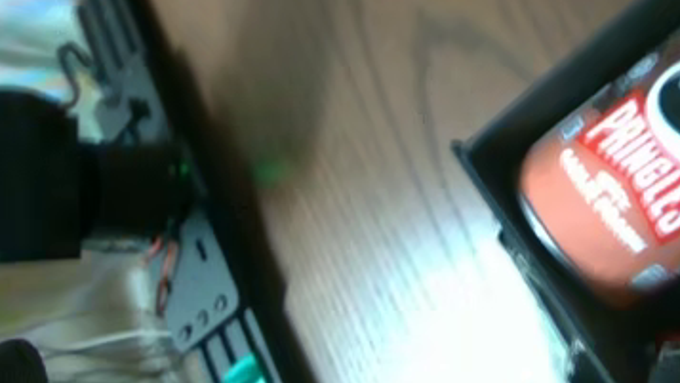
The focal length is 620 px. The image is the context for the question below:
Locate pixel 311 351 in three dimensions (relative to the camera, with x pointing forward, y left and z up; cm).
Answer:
(36.1, 1.6, -9.2)

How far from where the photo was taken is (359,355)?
1.114 feet

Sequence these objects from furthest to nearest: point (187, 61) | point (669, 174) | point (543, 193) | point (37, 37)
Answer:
point (37, 37), point (187, 61), point (543, 193), point (669, 174)

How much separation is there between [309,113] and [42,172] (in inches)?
5.82

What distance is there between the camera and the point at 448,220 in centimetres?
30.8

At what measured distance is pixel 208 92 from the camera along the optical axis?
0.426m

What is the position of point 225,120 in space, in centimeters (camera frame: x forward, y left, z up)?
(41.3, 7.6, 4.7)

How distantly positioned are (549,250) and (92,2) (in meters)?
0.424

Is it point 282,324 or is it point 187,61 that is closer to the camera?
point 282,324

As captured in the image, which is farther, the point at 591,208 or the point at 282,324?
the point at 282,324

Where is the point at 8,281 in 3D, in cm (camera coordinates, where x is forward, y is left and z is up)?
(167.0, 88.9, -23.9)

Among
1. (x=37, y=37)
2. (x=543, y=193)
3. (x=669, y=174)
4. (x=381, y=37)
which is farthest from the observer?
(x=37, y=37)

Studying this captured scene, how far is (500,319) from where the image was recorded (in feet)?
0.950

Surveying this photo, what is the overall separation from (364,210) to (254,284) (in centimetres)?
8.8

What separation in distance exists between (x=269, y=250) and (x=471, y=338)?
0.140 metres

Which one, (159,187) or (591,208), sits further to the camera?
(159,187)

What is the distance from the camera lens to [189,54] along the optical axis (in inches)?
17.37

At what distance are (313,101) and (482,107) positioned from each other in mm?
110

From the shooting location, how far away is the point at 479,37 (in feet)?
0.982

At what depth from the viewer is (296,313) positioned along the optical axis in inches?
14.50

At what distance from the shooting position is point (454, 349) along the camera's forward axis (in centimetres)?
30.4

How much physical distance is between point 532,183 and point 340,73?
170mm

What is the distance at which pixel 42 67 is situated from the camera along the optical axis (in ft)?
3.525
